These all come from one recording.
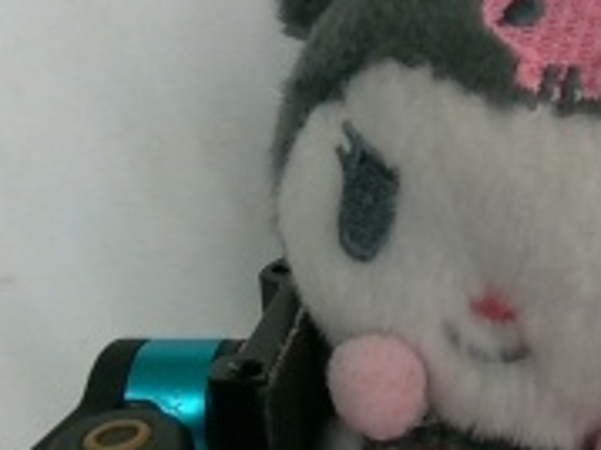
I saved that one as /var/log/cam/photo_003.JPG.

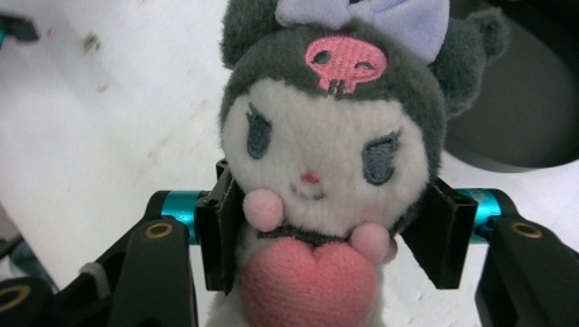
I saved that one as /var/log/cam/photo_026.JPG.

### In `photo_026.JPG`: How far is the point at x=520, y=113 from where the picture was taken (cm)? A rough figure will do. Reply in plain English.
Estimated at 25cm.

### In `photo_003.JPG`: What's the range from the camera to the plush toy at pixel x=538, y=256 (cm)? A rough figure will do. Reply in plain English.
It's about 5cm away.

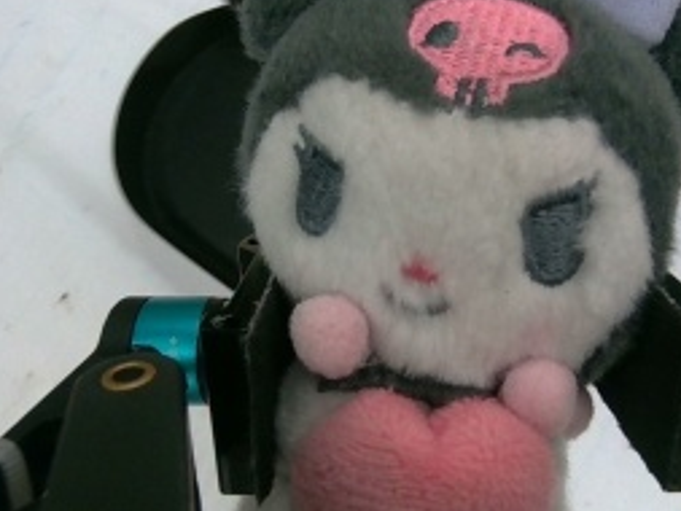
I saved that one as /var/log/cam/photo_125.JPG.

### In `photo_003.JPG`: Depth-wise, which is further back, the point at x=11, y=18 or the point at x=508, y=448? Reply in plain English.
The point at x=11, y=18 is further.

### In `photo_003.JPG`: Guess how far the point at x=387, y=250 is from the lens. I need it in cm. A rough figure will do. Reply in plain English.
The camera is 6cm from the point at x=387, y=250.

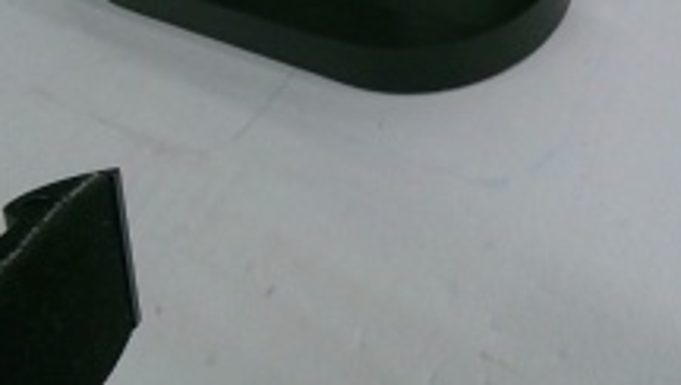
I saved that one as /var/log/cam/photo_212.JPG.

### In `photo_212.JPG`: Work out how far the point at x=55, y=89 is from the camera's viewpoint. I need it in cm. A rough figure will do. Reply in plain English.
Close to 35cm.

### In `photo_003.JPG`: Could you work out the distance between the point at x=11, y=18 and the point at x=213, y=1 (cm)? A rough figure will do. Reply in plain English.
I get 4cm.

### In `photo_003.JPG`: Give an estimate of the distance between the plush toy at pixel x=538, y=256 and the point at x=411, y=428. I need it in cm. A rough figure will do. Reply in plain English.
Somewhere around 2cm.

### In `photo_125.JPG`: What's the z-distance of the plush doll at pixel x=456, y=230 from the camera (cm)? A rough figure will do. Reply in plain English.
6cm, roughly.

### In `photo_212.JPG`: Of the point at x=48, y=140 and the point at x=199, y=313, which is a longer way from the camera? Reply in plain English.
That would be the point at x=48, y=140.

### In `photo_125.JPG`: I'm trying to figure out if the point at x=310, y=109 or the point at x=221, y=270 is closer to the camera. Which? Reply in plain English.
the point at x=310, y=109

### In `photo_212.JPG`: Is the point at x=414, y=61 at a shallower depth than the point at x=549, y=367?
no

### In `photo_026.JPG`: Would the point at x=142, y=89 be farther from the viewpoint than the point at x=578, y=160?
yes

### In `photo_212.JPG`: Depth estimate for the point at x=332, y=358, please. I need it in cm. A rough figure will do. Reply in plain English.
About 25cm from the camera.

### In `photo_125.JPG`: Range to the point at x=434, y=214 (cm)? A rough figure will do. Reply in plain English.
Roughly 6cm.

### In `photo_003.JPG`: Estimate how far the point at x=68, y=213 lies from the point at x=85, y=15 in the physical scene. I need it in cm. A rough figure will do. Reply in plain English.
3cm

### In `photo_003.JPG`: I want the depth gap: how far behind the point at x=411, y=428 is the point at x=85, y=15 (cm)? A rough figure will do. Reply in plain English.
Around 8cm, I think.

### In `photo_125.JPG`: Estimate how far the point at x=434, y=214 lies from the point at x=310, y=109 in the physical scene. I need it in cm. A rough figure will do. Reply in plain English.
About 2cm apart.

